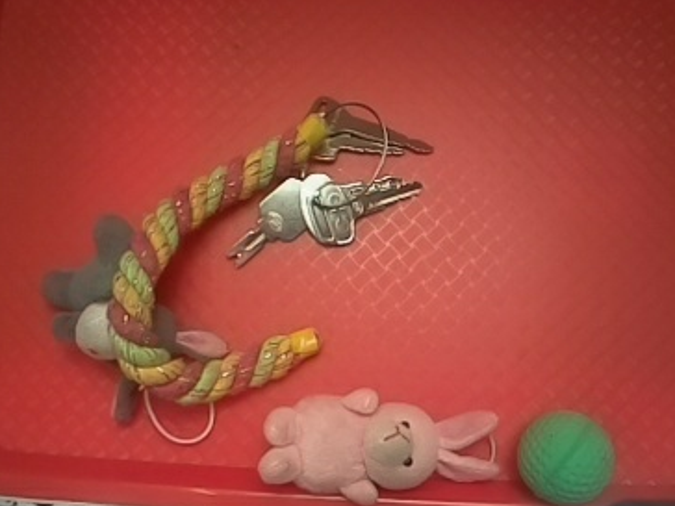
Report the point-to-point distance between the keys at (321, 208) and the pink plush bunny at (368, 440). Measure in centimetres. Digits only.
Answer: 11.2
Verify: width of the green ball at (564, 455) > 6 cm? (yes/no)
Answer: no
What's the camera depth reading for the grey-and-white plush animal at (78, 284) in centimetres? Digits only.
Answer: 26.6
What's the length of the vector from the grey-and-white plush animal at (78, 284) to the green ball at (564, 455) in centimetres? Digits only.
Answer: 22.4
